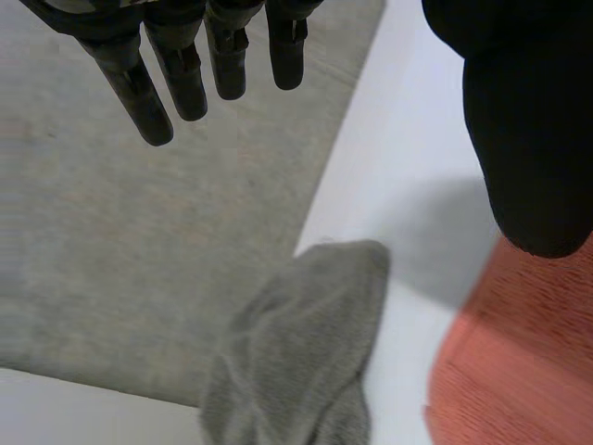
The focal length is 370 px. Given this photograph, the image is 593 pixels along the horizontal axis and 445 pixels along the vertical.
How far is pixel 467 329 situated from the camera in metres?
0.18

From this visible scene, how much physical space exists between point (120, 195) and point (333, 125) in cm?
33.2

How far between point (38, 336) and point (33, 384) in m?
0.06

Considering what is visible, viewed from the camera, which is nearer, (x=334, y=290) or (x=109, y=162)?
(x=334, y=290)

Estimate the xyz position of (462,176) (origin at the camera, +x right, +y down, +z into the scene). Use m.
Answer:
(0.110, -0.032, 0.240)

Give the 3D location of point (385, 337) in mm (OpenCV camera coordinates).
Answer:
(63, 80, 259)

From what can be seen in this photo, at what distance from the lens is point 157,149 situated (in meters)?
0.52

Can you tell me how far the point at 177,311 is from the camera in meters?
0.55

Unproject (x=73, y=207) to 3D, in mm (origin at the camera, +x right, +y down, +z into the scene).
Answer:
(-310, -25, 500)

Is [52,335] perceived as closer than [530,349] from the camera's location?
No

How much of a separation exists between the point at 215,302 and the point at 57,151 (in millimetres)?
304

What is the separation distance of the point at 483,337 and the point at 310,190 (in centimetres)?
42.4

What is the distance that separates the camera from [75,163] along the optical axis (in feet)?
1.62

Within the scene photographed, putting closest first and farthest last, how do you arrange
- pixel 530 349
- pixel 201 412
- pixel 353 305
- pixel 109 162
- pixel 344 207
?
pixel 530 349 < pixel 353 305 < pixel 201 412 < pixel 344 207 < pixel 109 162

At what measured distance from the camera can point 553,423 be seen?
0.440 feet

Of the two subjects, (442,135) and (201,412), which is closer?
(442,135)

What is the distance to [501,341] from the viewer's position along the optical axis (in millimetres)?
163

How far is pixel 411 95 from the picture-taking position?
1.175 feet

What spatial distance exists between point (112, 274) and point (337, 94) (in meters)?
0.43

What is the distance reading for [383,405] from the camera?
0.24 meters

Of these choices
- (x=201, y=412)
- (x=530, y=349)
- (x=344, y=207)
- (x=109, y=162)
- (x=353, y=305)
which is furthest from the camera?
(x=109, y=162)

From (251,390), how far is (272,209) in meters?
0.32

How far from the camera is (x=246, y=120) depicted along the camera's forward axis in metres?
0.54
